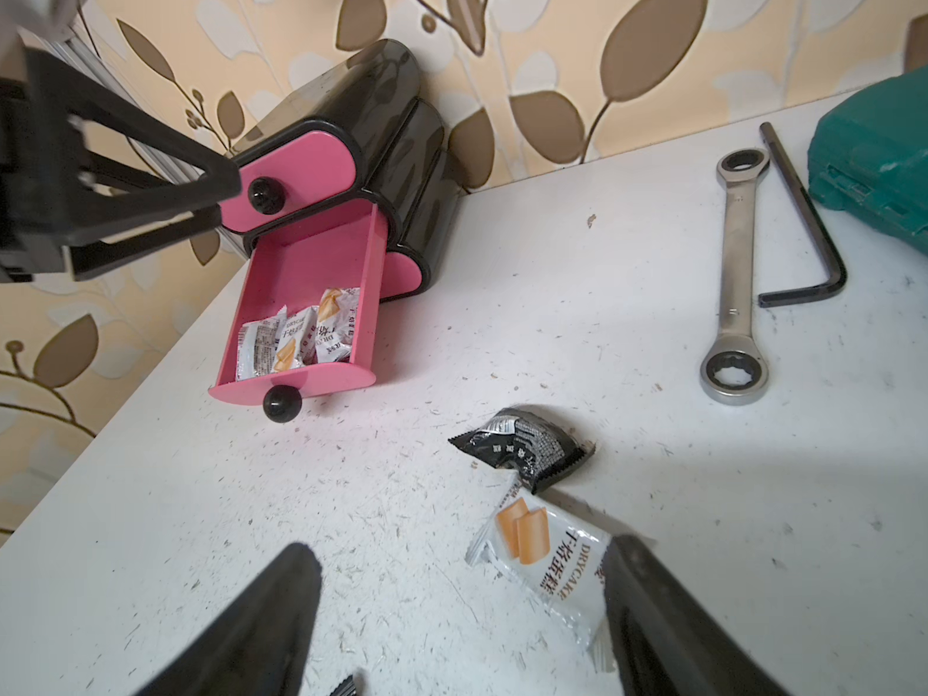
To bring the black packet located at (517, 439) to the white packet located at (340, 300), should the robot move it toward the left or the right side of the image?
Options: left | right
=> left
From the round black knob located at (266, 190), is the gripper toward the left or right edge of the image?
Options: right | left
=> right
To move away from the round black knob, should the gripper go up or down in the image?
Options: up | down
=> down
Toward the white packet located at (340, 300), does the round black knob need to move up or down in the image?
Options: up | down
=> down
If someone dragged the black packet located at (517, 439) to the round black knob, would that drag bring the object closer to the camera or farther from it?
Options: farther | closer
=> farther
